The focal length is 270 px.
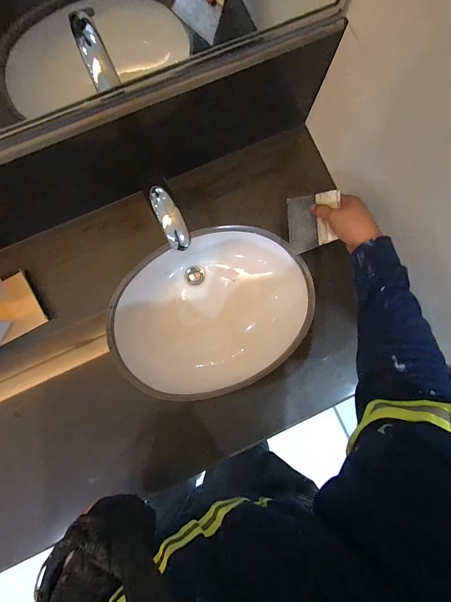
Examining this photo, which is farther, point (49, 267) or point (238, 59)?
point (49, 267)

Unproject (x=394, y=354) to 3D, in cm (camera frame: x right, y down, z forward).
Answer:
(21.9, 6.9, 34.9)

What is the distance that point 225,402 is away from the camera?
0.618 metres

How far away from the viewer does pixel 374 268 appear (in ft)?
1.285

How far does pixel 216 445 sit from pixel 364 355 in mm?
387

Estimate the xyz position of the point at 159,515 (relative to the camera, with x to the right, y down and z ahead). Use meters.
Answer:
(-0.132, 0.430, 0.537)

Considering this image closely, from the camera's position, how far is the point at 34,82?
2.216 ft

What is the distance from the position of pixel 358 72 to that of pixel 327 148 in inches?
5.60

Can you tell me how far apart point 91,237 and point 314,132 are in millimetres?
533

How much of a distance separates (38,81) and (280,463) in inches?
41.88

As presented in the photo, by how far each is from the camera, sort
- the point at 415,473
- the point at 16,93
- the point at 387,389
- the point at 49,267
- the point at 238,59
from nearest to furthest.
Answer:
1. the point at 415,473
2. the point at 387,389
3. the point at 238,59
4. the point at 49,267
5. the point at 16,93

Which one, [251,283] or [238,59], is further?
[251,283]

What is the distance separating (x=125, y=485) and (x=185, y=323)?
38.1cm

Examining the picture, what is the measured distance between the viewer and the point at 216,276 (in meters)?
0.757

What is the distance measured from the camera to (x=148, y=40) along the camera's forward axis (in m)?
0.619

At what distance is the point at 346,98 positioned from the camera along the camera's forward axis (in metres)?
0.465

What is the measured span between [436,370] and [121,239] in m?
0.609

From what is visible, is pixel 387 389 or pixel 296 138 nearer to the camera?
pixel 387 389

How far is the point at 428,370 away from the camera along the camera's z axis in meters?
0.331

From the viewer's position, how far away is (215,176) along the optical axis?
601mm

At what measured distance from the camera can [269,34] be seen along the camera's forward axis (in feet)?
1.313

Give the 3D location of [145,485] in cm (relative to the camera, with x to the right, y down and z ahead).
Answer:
(-16.4, 37.7, 54.7)

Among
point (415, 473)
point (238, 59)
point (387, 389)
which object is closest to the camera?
point (415, 473)
